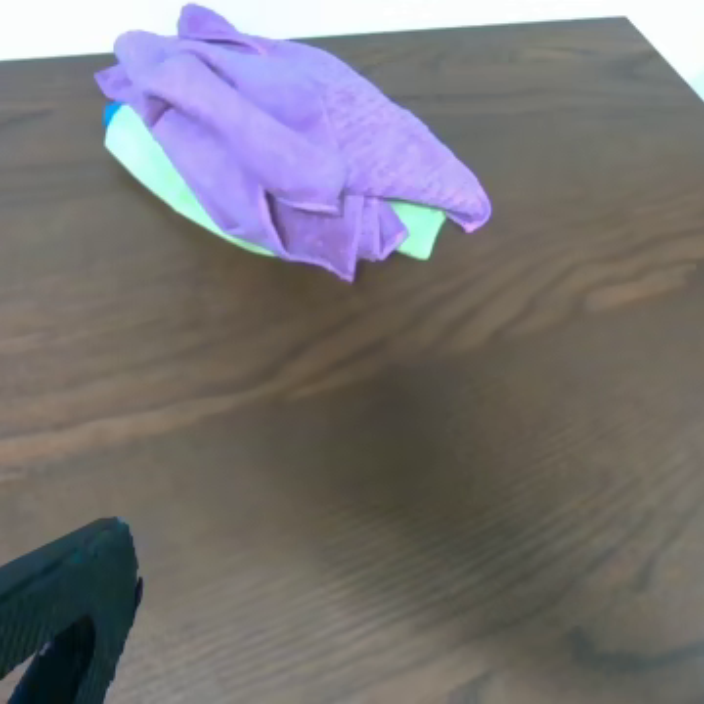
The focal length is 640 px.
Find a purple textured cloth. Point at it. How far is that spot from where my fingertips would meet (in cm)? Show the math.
Where the fingertips would meet: pixel (438, 581), depth ≈ 9.5 cm
Purple textured cloth: pixel (286, 137), depth ≈ 36.9 cm
Ahead = object depth - fingertip depth = 36.9 - 9.5 = 27.4 cm
Right of the fingertips ≈ -8.9 cm
Down from the fingertips ≈ -15.8 cm
Straight-line distance = √(ahead² + right² + down²) = √(27.4² + (-8.9)² + (-15.8)²) = 32.9 cm
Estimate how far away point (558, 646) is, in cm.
33.4
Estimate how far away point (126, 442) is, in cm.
34.6
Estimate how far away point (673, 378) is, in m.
0.45
